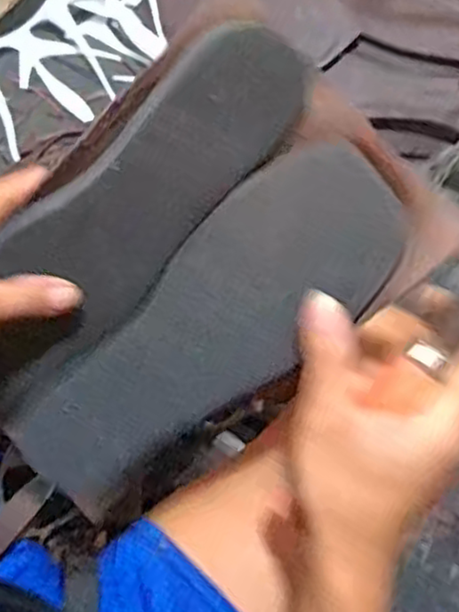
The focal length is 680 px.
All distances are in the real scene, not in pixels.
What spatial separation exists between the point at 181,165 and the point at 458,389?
0.583ft

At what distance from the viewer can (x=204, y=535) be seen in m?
0.499

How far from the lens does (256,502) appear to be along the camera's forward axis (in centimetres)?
49.9

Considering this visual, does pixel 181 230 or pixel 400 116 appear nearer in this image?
pixel 181 230

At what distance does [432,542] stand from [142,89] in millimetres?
587

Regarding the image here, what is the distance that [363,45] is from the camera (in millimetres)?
806

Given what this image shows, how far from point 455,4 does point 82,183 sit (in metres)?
0.708

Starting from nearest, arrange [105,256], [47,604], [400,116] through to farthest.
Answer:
[105,256] → [47,604] → [400,116]

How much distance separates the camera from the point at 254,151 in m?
0.359

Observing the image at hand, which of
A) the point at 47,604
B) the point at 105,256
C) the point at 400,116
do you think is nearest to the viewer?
the point at 105,256

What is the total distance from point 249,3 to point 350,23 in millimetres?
123

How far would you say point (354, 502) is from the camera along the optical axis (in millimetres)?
351

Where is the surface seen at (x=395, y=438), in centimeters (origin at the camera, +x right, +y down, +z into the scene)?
(7.6, 6.1, 35.0)

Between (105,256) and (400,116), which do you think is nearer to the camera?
(105,256)

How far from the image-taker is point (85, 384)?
0.407m

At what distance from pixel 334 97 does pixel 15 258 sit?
7.31 inches

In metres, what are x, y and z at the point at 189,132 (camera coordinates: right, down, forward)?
(-0.022, -0.090, 0.343)

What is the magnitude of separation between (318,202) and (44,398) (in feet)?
0.646

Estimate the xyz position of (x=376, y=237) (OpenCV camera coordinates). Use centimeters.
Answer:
(7.6, -3.9, 37.7)

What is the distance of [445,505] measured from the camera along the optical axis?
2.454ft

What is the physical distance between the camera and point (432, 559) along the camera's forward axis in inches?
29.01

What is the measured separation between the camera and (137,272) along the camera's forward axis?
38.1 cm
